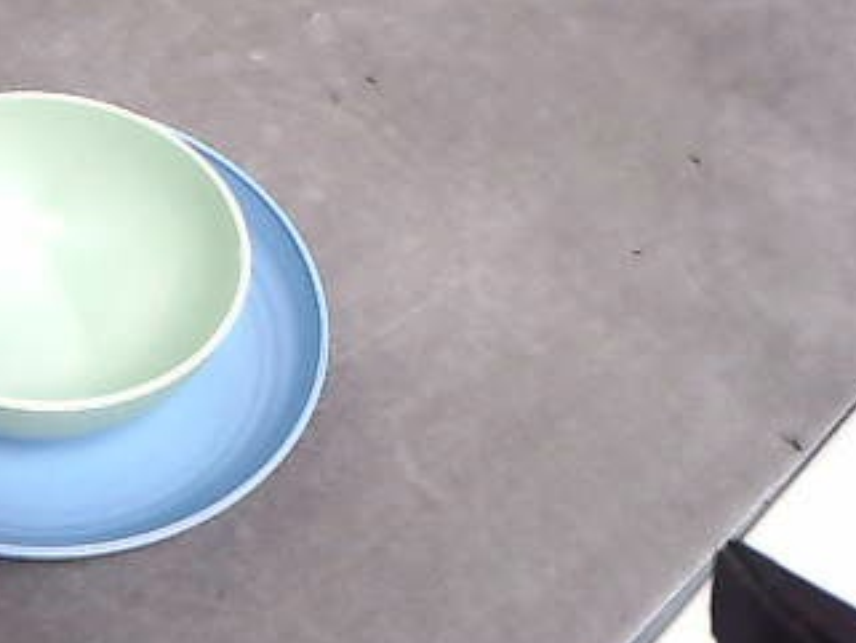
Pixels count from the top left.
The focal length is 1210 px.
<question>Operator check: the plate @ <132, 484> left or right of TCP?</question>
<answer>left</answer>
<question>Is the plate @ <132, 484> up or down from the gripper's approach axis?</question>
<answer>down</answer>
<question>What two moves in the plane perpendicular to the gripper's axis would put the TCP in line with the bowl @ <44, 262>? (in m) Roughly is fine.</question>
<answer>left: 0.10 m, down: 0.08 m</answer>
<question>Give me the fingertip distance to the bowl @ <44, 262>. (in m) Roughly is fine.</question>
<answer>0.36 m</answer>
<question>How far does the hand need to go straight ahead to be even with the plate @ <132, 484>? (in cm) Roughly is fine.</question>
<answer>26 cm</answer>
